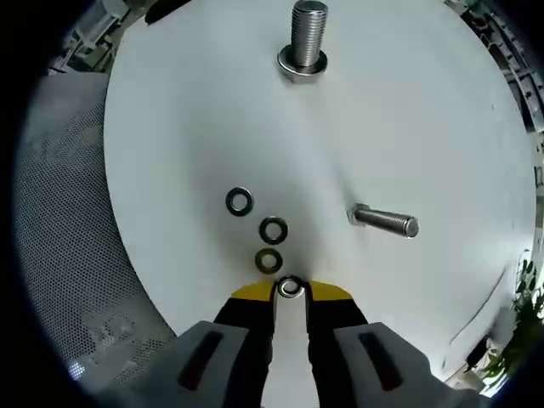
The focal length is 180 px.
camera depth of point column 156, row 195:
11.8 centimetres
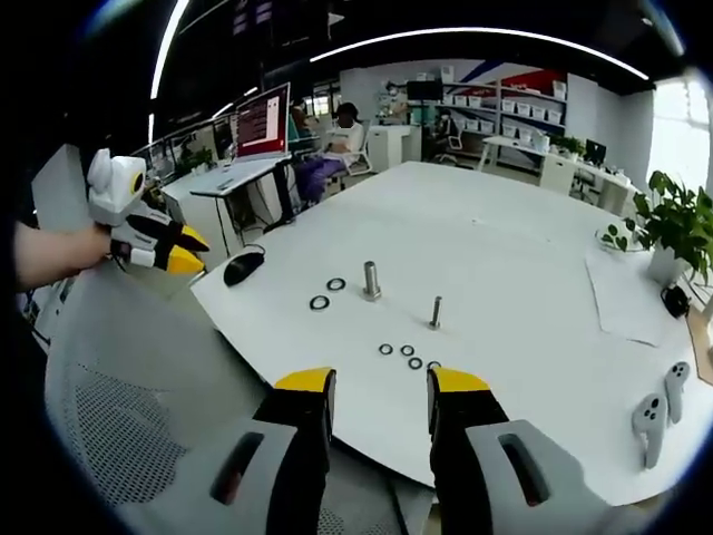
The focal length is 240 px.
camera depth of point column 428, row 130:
415.0 centimetres
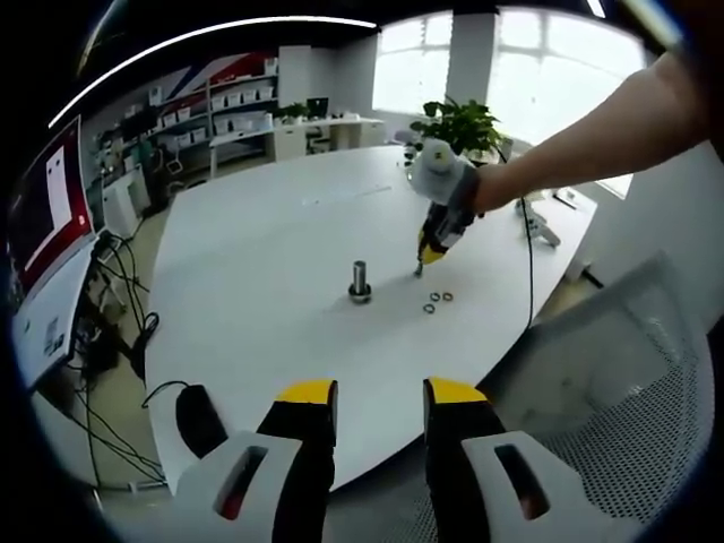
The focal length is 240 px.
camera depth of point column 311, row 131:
396.1 centimetres
